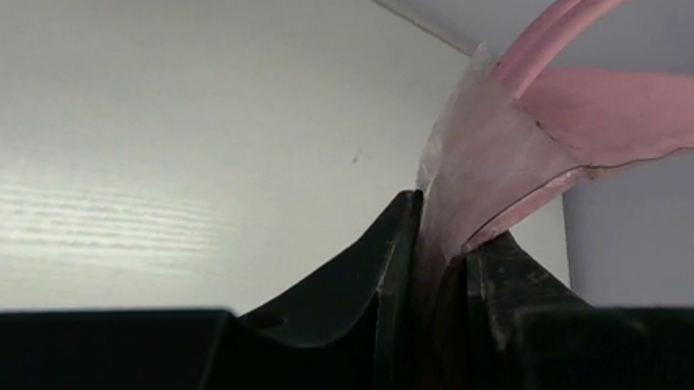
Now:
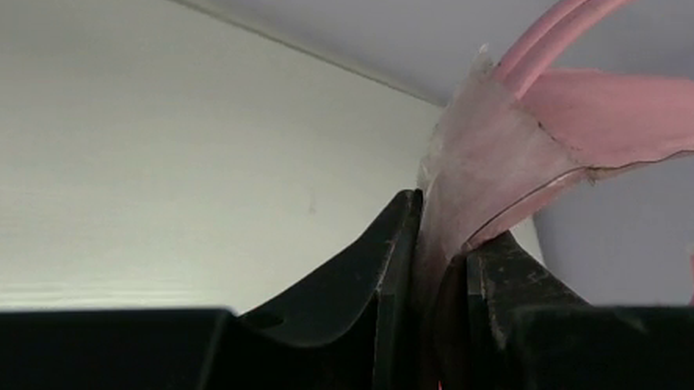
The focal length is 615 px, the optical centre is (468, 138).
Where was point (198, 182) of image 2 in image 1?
[254, 121]
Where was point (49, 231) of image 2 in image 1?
[112, 154]
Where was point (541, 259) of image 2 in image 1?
[566, 234]
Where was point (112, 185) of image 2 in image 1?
[174, 115]
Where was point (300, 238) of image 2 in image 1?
[343, 188]
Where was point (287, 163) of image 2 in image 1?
[340, 111]
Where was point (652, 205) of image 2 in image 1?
[688, 202]
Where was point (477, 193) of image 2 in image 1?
moved
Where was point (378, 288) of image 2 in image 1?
on the gripper
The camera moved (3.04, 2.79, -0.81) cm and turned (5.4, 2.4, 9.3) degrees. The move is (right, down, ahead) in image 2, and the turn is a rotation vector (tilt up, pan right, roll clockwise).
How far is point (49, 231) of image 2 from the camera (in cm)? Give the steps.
Same point in image 1: (112, 154)
Lens distortion: small
With the camera's turn undone = (112, 154) rotated by (-5.4, -2.4, -9.3) degrees = (85, 275)
Disparity in y = 275 − 231 = 44 px
Pixels from centre = 275 − 138 = 137 px
Depth = (focal length × move down − pixels from centre × move ahead) ÷ disparity = (615 × 2.79 − 137 × (-0.81)) ÷ 44 = (1715.85 − (-110.97)) ÷ 44 = 1826.82 ÷ 44 = 41.5 cm
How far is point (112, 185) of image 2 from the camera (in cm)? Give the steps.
Same point in image 1: (174, 115)
Lens distortion: small
With the camera's turn undone = (174, 115) rotated by (-5.4, -2.4, -9.3) degrees = (145, 224)
Disparity in y = 224 − 185 = 39 px
Pixels from centre = 224 − 138 = 86 px
Depth = (focal length × move down − pixels from centre × move ahead) ÷ disparity = (615 × 2.79 − 86 × (-0.81)) ÷ 39 = (1715.85 − (-69.66)) ÷ 39 = 1785.51 ÷ 39 = 45.8 cm
